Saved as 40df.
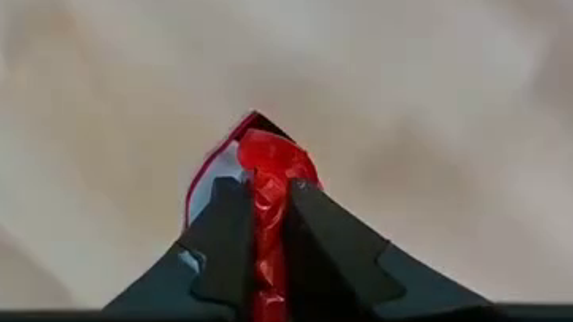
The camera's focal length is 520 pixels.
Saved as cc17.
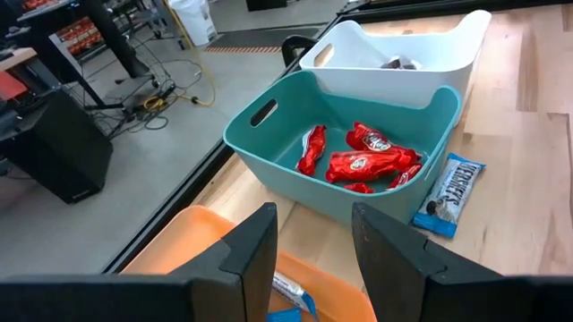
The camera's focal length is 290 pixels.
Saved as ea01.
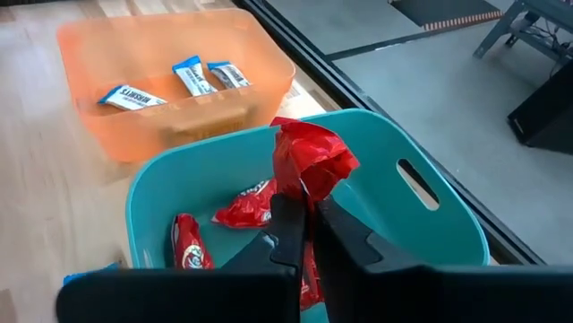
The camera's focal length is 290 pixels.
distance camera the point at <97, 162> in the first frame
The point at <97, 162> in the first frame sits 7.4 in from the camera.
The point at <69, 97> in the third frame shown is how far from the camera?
The picture puts the point at <69, 97> in the third frame shown at a depth of 11.4 in.
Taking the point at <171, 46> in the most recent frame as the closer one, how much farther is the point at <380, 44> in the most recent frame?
The point at <380, 44> in the most recent frame sits deeper in the scene than the point at <171, 46> in the most recent frame, by 76.1 in.
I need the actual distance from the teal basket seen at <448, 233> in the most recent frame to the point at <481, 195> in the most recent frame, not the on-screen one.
The distance of the teal basket seen at <448, 233> in the most recent frame from the point at <481, 195> in the most recent frame is about 62.6 in.
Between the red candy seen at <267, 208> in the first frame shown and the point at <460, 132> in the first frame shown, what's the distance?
Going straight from the red candy seen at <267, 208> in the first frame shown to the point at <460, 132> in the first frame shown covers 3.8 in.
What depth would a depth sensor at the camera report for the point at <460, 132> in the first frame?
Seen from the camera, the point at <460, 132> in the first frame lies at a depth of 6.8 in.
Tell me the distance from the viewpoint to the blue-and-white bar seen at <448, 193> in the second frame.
Looking through the camera, the blue-and-white bar seen at <448, 193> in the second frame is about 9.9 in away.
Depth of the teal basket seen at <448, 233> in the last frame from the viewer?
The camera is separated from the teal basket seen at <448, 233> in the last frame by 8.2 in.
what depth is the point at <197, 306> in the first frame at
The distance between the lens and the point at <197, 306> in the first frame is 2.3 in.
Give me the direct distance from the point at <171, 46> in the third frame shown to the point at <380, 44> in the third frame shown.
The straight-line distance between the point at <171, 46> in the third frame shown and the point at <380, 44> in the third frame shown is 88.6 in.
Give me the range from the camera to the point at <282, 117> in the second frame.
The point at <282, 117> in the second frame appears at a camera distance of 14.3 in.
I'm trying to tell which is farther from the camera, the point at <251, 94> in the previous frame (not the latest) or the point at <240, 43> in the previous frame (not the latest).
Between the point at <251, 94> in the previous frame (not the latest) and the point at <240, 43> in the previous frame (not the latest), the object deeper in the scene is the point at <240, 43> in the previous frame (not the latest).
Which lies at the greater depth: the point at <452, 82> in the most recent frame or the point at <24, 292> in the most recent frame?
Out of the point at <452, 82> in the most recent frame and the point at <24, 292> in the most recent frame, the one further from the camera is the point at <452, 82> in the most recent frame.
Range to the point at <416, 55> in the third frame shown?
The camera sees the point at <416, 55> in the third frame shown at a depth of 89.0 in.
